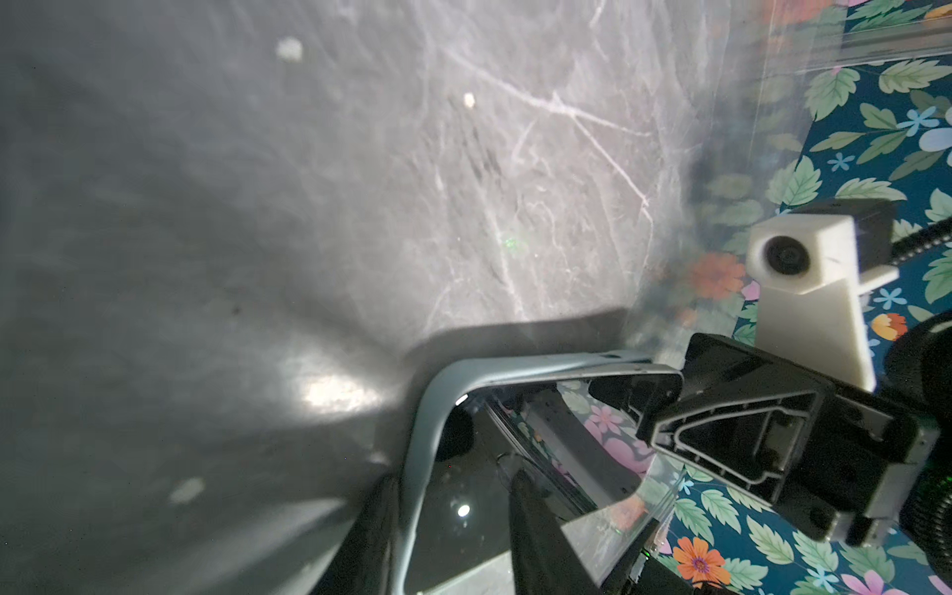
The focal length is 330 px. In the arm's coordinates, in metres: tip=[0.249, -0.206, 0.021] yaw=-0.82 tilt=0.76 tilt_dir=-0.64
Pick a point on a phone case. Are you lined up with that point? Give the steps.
Phone case: at (428, 407)
Spot straight below the gripper: (444, 483)
Gap right in the picture: about -0.001 m
Gap up in the picture: about 0.022 m
Picture right, in the arm's axes = (cos(yaw), sin(yaw)) = (cos(-0.82), sin(-0.82)) = (0.682, -0.731)
Picture up, in the arm's axes = (-sin(yaw), cos(yaw)) = (0.731, 0.682)
Move = gap right * picture right + gap up * picture up = -0.001 * (0.682, -0.731) + 0.022 * (0.731, 0.682) = (0.015, 0.016) m
New position = tip + move = (0.249, -0.206) + (0.015, 0.016) = (0.264, -0.190) m
Length of the move = sqrt(0.015^2 + 0.016^2) = 0.022 m
Lined up (within 0.02 m)? 0.022 >= 0.02, so no
